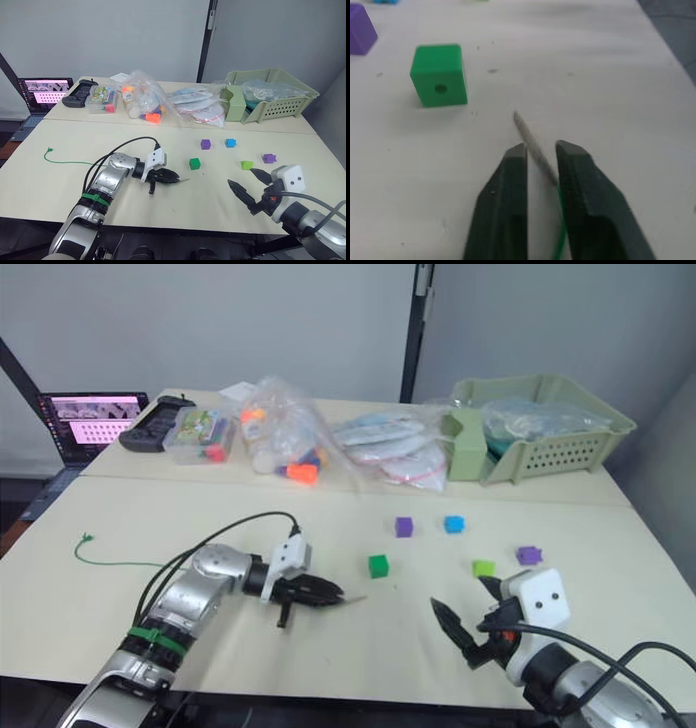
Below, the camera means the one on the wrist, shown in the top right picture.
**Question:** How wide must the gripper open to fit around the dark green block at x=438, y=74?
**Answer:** 2.9 cm wide.

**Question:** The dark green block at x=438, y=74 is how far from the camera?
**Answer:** I'd estimate 12.3 cm.

